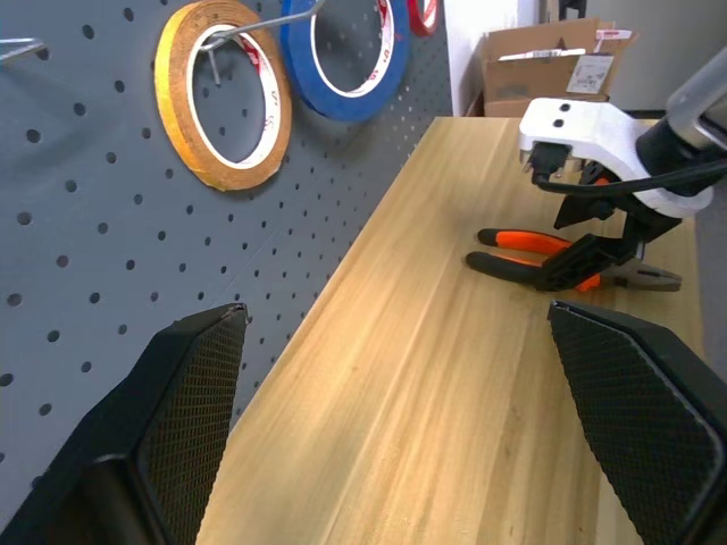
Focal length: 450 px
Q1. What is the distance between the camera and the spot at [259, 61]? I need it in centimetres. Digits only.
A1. 28.4

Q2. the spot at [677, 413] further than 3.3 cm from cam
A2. Yep

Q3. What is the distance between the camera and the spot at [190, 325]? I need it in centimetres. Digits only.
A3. 8.3

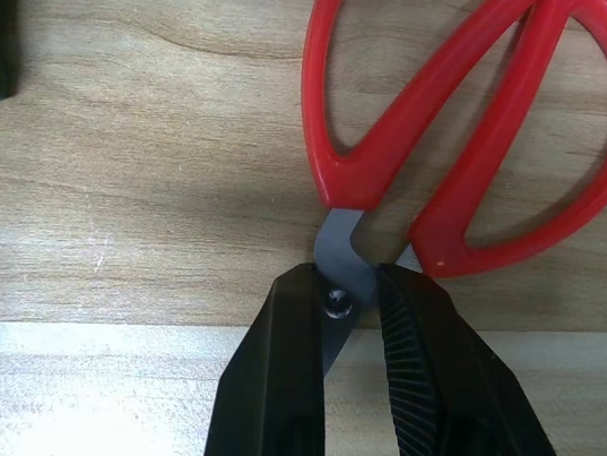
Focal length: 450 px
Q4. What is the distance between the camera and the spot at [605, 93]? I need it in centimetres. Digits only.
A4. 10.8

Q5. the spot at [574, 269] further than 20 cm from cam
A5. Nope

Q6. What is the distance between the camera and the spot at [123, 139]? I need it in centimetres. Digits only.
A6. 10.3

